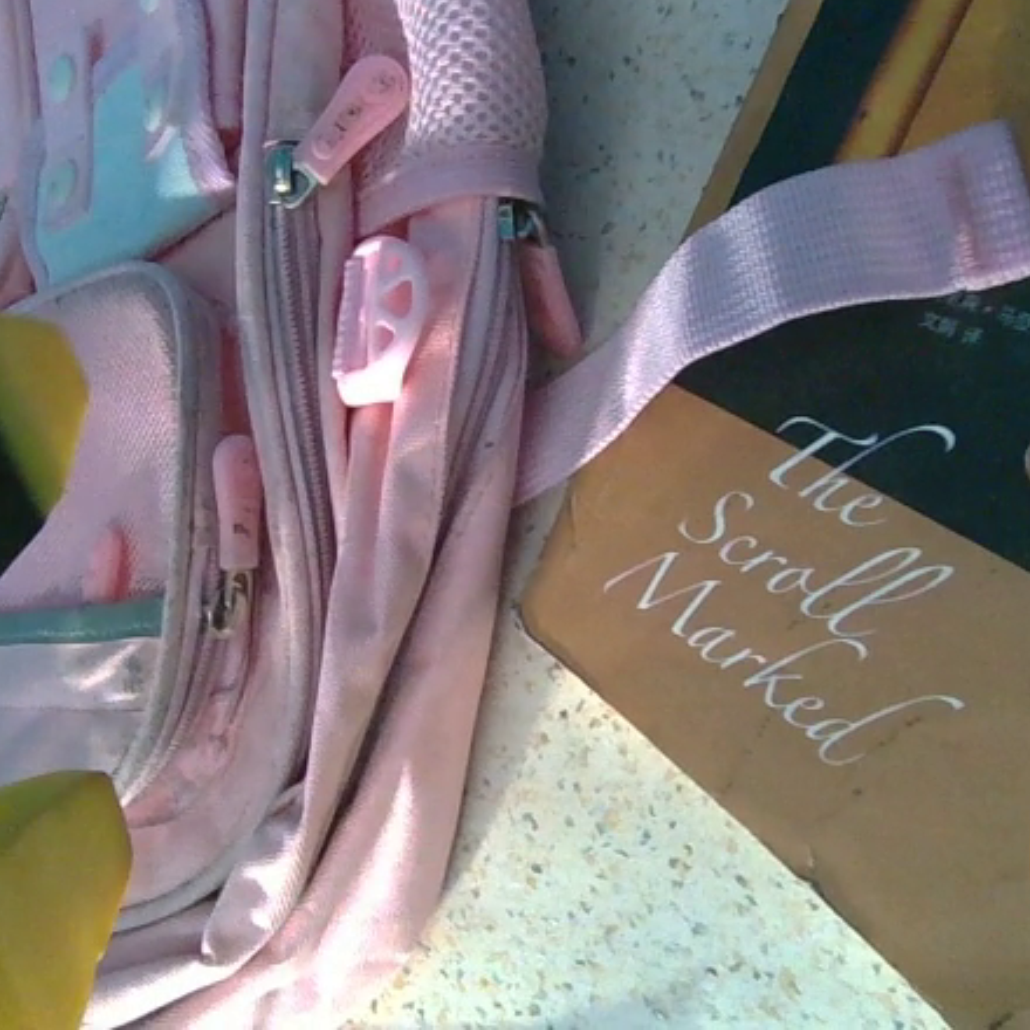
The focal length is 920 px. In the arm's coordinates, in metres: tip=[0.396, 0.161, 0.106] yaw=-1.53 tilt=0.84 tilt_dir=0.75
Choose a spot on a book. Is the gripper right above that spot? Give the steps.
Book: at (867, 682)
Going straight down, the gripper lands at: (846, 732)
Gap right in the image ≈ 0.003 m
Gap up in the image ≈ 0.008 m
Image right, in the arm's axes = (cos(yaw), sin(yaw)) = (cos(-1.53), sin(-1.53)) = (0.041, -0.999)
Image up, in the arm's axes = (-sin(yaw), cos(yaw)) = (0.999, 0.041)
Move = gap right * image right + gap up * image up = 0.003 * (0.041, -0.999) + 0.008 * (0.999, 0.041) = (0.008, -0.003) m
Goal = tip + move = (0.396, 0.161) + (0.008, -0.003) = (0.404, 0.158) m
Distance to move = sqrt(0.008^2 + (-0.003)^2) = 0.009 m
Lined up (within 0.02 m)? 0.009 < 0.02, so yes
